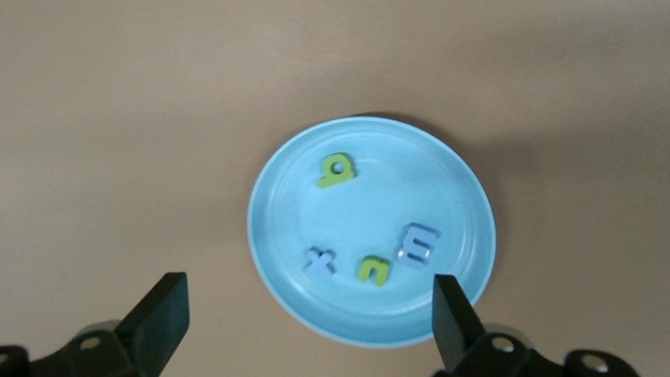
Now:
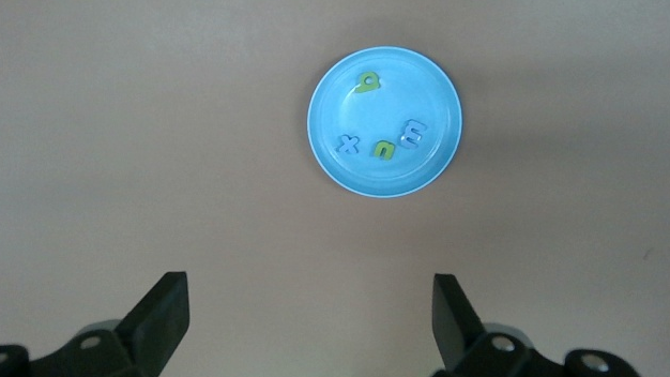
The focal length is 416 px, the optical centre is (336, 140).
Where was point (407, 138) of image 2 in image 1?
[408, 254]
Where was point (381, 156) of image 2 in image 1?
[370, 281]
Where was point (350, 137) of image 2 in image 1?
[321, 252]
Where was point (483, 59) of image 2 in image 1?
[528, 120]
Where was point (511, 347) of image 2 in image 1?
on the gripper
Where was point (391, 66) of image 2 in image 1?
[371, 143]
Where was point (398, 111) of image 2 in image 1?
[391, 211]
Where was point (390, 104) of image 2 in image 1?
[376, 200]
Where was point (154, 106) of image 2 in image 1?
[60, 211]
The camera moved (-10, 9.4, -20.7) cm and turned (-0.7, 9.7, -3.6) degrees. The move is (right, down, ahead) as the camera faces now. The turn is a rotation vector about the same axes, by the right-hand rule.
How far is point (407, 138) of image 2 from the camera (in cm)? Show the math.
In image 1: (408, 254)
Lens distortion: small
With the camera's turn undone = (408, 254) rotated by (0.7, -9.7, 3.6) degrees = (330, 249)
Parallax in y = 249 - 138 = 111 px
Pixels from centre = 249 - 140 = 109 px
Depth = (focal length * move down - pixels from centre * move ahead) / parallax = (416 * 9.4 - 109 * (-20.7)) / 111 = (3910.4 - (-2256.3)) / 111 = 6166.7 / 111 = 55.6 cm
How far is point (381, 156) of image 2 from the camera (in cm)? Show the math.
In image 1: (370, 281)
Lens distortion: small
With the camera's turn undone = (370, 281) rotated by (0.7, -9.7, 3.6) degrees = (291, 275)
Parallax in y = 275 - 156 = 119 px
Pixels from centre = 275 - 140 = 135 px
Depth = (focal length * move down - pixels from centre * move ahead) / parallax = (416 * 9.4 - 135 * (-20.7)) / 119 = (3910.4 - (-2794.5)) / 119 = 6704.9 / 119 = 56.3 cm
